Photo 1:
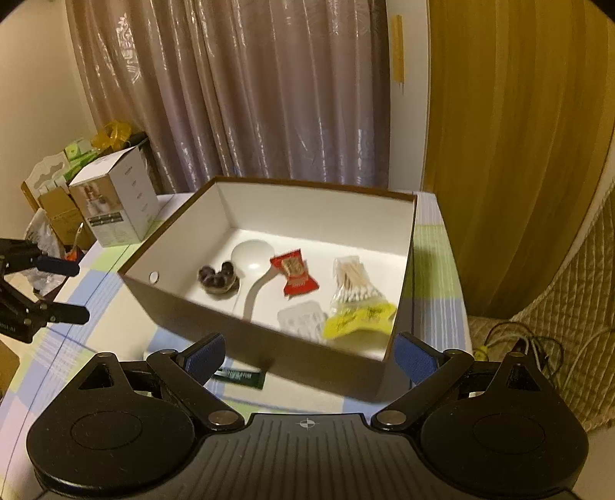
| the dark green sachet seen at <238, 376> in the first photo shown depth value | 33 cm. |
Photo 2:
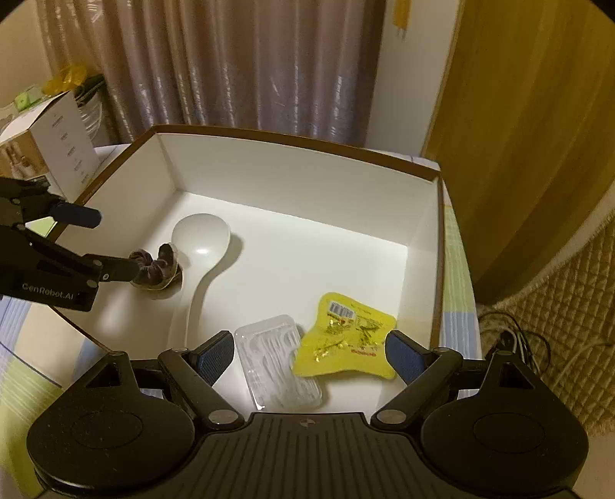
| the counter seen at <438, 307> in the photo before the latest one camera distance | 37 cm. |
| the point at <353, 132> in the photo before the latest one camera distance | 131 cm. |
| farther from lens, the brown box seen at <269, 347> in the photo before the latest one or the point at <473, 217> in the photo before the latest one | The point at <473, 217> in the photo before the latest one. |
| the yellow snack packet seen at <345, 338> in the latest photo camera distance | 24 cm. |
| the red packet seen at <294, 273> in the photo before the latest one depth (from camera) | 41 cm. |
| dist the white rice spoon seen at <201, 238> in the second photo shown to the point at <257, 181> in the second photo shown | 9 cm. |
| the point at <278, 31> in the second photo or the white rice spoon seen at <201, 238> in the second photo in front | The white rice spoon seen at <201, 238> in the second photo. |
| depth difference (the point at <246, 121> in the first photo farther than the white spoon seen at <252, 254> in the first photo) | 91 cm. |
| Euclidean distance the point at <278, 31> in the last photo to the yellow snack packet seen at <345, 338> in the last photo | 125 cm. |
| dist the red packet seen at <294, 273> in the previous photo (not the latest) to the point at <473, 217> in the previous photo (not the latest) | 46 cm. |
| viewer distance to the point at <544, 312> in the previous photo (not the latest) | 58 cm. |
